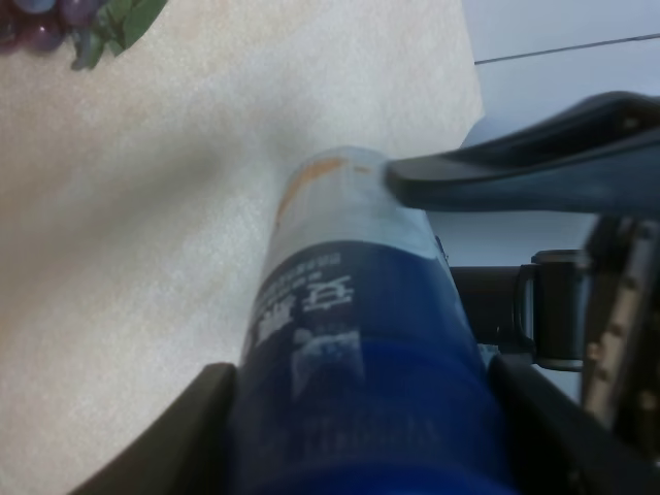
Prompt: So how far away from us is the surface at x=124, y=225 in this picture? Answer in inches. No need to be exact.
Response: Approximately 12 inches.

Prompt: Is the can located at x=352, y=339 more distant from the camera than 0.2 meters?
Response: Nope.

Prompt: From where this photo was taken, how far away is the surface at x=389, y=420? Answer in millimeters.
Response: Approximately 83 millimeters.

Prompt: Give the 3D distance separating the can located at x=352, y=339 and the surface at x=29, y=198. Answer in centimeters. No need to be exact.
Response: Approximately 23 centimeters.

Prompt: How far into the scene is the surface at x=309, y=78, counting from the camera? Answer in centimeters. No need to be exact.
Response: Approximately 43 centimeters.

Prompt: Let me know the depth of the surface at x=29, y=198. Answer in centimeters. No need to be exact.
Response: Approximately 27 centimeters.

